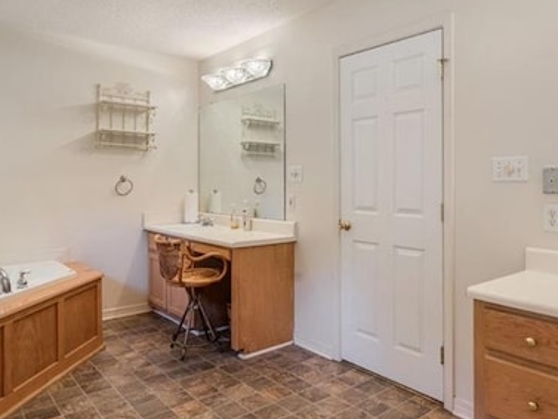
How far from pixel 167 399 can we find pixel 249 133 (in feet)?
7.27

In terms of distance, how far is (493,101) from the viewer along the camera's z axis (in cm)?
210

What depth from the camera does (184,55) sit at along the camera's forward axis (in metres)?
4.33

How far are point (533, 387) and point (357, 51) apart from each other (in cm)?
212

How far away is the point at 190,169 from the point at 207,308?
164 centimetres

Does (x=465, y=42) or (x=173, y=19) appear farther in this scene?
(x=173, y=19)

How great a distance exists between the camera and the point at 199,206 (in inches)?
179

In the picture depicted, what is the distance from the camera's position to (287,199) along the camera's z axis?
3427mm

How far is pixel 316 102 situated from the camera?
3.11 metres

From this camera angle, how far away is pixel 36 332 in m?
2.66

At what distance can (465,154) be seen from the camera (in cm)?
224

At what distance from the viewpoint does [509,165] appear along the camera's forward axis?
2053 mm

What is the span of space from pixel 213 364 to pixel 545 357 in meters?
2.13

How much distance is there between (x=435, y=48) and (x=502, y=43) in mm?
374

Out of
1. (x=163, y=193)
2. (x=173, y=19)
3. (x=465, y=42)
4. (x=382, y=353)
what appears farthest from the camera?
(x=163, y=193)

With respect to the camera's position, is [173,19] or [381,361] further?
[173,19]

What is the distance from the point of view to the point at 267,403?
8.24 feet

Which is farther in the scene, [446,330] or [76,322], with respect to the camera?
[76,322]

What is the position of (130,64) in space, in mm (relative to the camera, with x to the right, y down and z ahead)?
(-1429, -1415, 4099)

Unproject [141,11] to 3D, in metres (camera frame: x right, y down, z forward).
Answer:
(-1.03, -1.49, 3.14)

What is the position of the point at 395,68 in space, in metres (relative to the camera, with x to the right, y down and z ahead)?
(0.72, -0.87, 2.56)

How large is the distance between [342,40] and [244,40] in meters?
1.26

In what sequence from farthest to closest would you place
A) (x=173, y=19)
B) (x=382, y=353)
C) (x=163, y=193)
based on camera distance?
1. (x=163, y=193)
2. (x=173, y=19)
3. (x=382, y=353)
